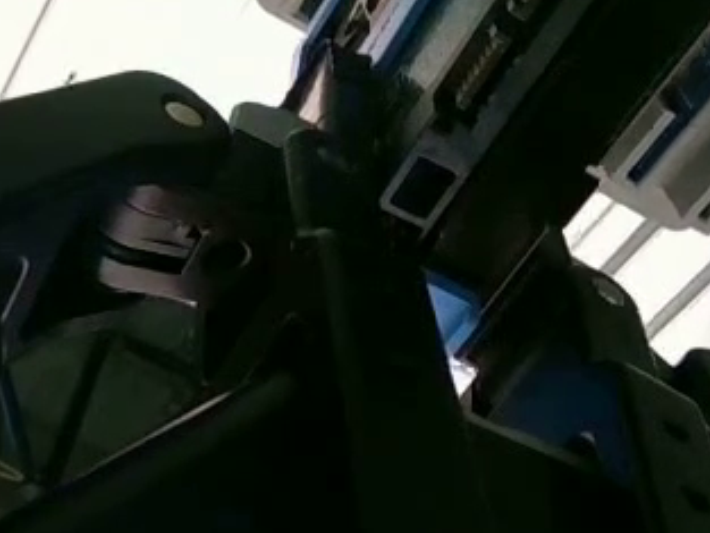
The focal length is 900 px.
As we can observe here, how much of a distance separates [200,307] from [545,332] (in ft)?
0.152

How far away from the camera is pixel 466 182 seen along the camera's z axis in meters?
0.118

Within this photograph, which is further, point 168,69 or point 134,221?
point 168,69

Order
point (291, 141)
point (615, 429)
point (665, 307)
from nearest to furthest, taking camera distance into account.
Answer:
point (615, 429)
point (291, 141)
point (665, 307)

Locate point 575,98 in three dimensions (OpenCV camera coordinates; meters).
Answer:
(0.027, -0.021, 0.111)

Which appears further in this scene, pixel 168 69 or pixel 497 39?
pixel 168 69

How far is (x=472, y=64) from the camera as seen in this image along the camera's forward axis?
0.116 meters

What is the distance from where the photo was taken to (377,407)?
0.077 meters

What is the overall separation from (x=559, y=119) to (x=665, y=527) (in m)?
0.052

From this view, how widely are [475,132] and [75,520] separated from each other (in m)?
0.071

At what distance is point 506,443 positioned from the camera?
91 mm

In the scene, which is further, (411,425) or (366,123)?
(366,123)

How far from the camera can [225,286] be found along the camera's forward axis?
111 mm

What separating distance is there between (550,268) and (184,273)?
0.166ft

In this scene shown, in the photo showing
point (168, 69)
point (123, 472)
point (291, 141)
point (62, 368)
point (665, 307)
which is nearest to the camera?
point (123, 472)

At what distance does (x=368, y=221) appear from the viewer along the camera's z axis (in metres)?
0.105

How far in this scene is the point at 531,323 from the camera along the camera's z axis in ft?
0.415

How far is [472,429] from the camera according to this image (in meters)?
0.091

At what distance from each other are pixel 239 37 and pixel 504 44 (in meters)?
0.246

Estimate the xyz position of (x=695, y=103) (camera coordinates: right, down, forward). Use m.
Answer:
(0.124, -0.060, 0.324)

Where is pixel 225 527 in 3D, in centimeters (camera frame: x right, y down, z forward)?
(-1.0, 2.0, 7.1)

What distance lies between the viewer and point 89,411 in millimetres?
1500
